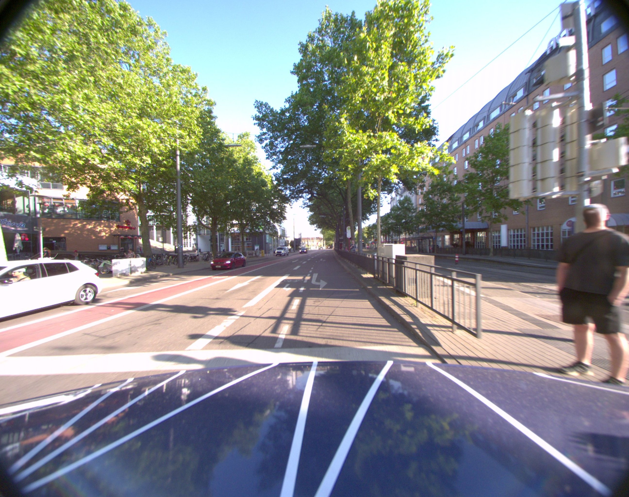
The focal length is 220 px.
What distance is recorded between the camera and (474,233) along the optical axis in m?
43.1

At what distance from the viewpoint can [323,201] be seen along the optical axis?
33680 millimetres

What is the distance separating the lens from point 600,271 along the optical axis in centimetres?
209

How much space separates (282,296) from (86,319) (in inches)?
205

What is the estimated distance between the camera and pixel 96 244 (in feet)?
117

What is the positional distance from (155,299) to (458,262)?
72.2ft

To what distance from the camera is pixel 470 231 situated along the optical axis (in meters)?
44.7

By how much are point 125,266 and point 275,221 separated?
91.0ft

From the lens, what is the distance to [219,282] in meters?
11.7

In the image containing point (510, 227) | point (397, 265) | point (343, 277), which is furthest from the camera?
point (510, 227)

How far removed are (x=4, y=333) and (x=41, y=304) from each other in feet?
2.81

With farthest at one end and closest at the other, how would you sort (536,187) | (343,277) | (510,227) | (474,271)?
(510,227), (474,271), (343,277), (536,187)

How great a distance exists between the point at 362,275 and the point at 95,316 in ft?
31.9

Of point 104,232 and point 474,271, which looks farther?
point 104,232

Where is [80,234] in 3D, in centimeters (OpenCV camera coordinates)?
(-3661, -253, 3432)

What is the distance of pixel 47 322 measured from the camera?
5.72m

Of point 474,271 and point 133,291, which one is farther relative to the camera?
point 474,271

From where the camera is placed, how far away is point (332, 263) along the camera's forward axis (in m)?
20.6

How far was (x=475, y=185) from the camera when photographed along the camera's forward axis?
19.1 m

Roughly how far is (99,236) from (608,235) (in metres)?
50.7

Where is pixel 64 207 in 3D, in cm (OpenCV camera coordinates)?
(-3937, -676, 3456)

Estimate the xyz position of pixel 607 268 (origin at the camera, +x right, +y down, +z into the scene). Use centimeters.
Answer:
(271, 16, 205)

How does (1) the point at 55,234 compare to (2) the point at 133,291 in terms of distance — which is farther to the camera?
(1) the point at 55,234
